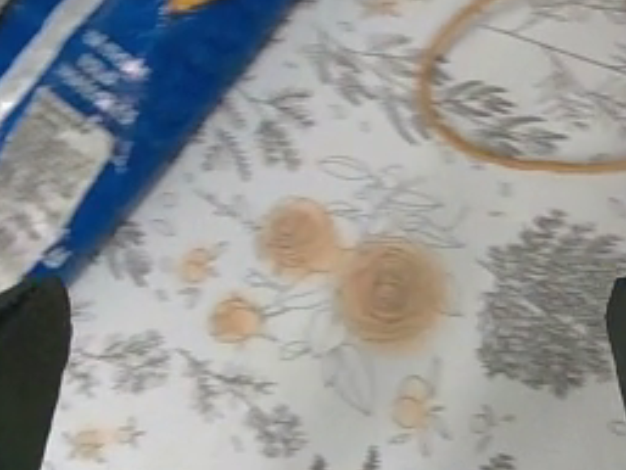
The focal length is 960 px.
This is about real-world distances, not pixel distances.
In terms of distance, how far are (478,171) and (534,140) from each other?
0.076 feet

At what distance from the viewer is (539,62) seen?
351mm

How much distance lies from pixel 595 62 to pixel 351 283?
12.1 centimetres

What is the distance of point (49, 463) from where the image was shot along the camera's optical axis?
35.7 cm

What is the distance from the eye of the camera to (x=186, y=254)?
367 mm

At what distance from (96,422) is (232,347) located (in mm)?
58

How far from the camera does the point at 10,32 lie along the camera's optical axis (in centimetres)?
38.8

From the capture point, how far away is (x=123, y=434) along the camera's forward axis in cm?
35.3

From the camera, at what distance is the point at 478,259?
33.7 centimetres

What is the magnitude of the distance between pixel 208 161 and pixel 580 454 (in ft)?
0.574

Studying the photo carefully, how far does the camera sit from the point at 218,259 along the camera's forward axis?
36.3cm

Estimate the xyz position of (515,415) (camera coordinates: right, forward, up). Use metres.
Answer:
(0.067, 0.319, -0.060)

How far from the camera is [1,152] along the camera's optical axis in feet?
1.233

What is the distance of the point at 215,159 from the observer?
0.375 m

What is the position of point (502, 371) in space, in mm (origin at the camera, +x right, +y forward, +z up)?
(64, 324, -46)

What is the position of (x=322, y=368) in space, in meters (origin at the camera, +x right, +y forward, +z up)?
(0.004, 0.340, -0.047)

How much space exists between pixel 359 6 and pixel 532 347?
152 millimetres

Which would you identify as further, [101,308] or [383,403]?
[101,308]

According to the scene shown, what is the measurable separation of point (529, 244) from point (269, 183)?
10.1cm
